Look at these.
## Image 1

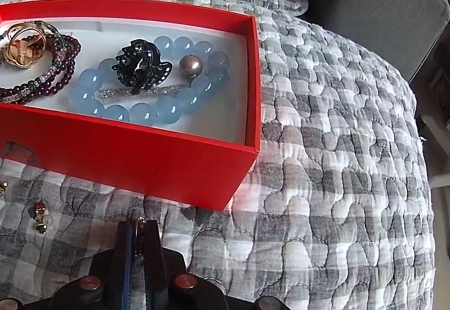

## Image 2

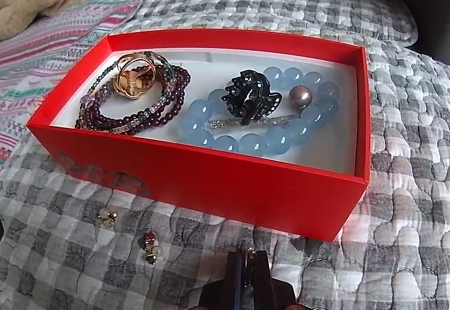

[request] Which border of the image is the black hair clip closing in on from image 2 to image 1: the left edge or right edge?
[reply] left edge
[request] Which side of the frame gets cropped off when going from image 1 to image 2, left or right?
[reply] right
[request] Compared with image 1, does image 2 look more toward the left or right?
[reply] left
